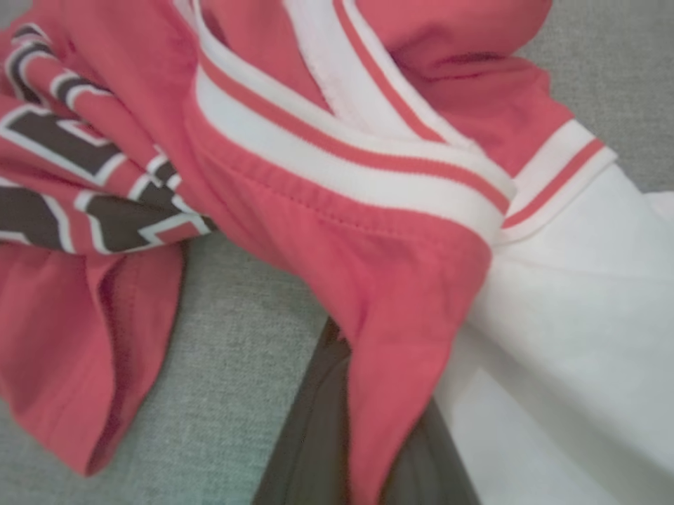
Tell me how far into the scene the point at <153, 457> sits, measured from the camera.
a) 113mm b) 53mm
a
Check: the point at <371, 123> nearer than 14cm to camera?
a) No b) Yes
b
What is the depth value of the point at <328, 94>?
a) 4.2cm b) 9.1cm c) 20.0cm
b
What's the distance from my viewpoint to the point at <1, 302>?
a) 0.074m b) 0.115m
b
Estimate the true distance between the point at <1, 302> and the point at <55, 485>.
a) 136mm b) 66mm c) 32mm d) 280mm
b
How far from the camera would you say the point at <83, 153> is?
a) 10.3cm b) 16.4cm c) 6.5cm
a
